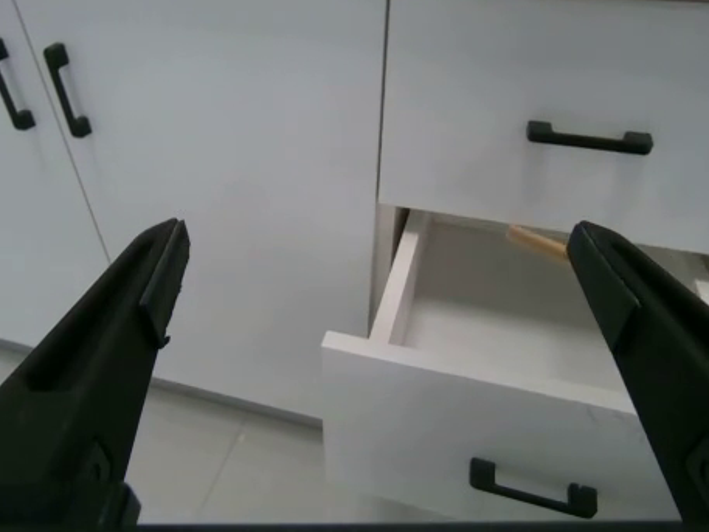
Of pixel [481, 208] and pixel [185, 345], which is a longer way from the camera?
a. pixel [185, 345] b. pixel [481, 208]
a.
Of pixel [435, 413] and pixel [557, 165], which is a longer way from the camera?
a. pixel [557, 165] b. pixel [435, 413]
a.
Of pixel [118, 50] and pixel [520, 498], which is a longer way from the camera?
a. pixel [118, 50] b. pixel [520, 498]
a.
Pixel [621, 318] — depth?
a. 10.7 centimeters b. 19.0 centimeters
a.
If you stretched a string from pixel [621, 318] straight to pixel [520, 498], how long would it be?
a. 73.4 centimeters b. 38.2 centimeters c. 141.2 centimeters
b.
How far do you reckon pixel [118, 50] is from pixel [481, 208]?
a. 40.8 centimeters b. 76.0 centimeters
a.
